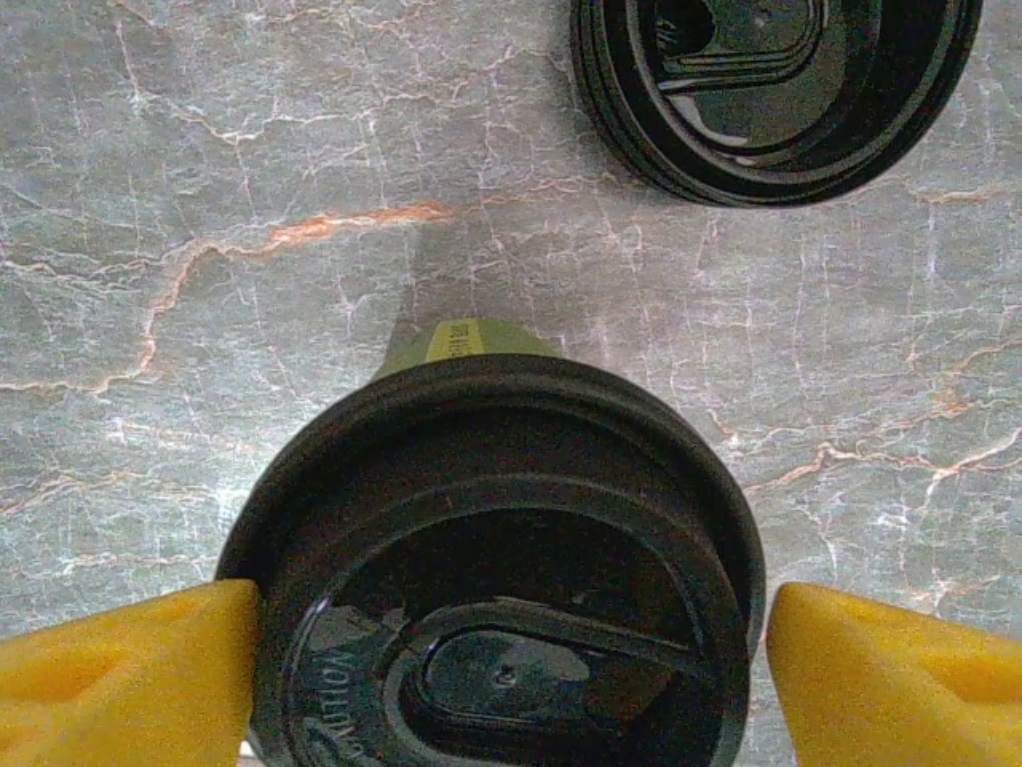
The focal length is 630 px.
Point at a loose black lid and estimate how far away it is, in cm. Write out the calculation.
Position in the image: (775, 88)
Endpoints: (583, 103), (947, 103)
Size in pixels = 947 - 583 = 364 px
Actual size ~ 8.6 cm
Depth = focal length * actual size / size in pixels = 630 * 8.6 / 364 = 14.9 cm
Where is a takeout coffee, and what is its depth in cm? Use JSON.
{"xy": [497, 577], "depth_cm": 8.4}
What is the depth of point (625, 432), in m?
0.091
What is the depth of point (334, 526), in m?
0.080
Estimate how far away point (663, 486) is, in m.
0.087
